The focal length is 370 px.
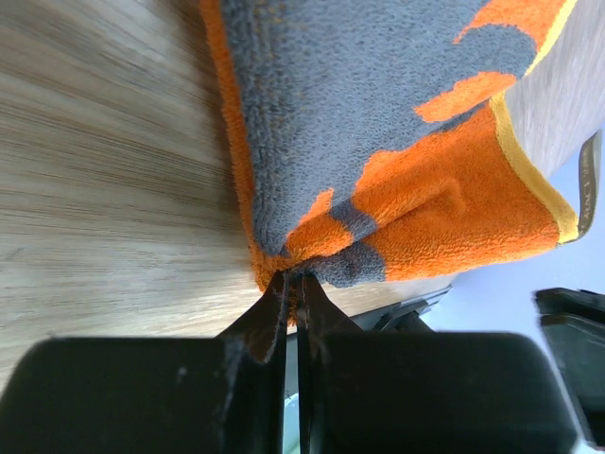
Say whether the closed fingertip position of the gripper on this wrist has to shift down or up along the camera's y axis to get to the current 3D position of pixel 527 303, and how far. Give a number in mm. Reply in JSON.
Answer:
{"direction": "down", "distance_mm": 126}

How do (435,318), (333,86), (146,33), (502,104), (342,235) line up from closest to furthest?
(146,33) → (333,86) → (342,235) → (502,104) → (435,318)

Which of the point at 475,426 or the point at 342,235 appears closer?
the point at 475,426

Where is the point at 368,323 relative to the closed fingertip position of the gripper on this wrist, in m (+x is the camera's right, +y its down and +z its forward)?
(0.074, 0.084, 0.255)

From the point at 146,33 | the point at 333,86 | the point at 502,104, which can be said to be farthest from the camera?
the point at 502,104

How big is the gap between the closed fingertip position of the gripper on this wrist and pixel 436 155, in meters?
0.08

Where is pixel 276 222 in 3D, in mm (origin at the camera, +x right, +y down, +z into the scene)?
(-8, -2, 115)

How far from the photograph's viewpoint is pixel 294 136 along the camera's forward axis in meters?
0.10

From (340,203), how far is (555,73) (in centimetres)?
21.7

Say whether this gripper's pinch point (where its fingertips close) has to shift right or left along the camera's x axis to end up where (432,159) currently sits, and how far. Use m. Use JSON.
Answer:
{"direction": "right", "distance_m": 0.058}

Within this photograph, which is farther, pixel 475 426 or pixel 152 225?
pixel 152 225

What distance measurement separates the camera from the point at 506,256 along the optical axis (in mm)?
146

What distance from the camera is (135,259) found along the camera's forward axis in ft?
0.34

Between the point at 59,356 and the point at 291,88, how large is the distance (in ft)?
0.23

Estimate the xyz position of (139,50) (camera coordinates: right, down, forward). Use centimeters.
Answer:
(-3.0, -3.3, 6.7)

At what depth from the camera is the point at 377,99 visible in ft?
0.35

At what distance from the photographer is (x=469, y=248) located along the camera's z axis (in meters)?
0.14

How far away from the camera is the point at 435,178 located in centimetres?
15.4

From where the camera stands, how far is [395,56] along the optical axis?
10.1 cm

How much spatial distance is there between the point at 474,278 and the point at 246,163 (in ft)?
2.55

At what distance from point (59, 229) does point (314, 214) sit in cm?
7.4

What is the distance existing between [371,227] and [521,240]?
0.193 ft

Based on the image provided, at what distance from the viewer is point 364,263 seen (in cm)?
14.3

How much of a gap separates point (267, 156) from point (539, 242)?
113 mm

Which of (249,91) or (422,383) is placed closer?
(422,383)

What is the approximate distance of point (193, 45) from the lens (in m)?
0.07

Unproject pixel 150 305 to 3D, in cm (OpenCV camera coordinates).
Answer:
(-5.0, 2.5, 12.1)
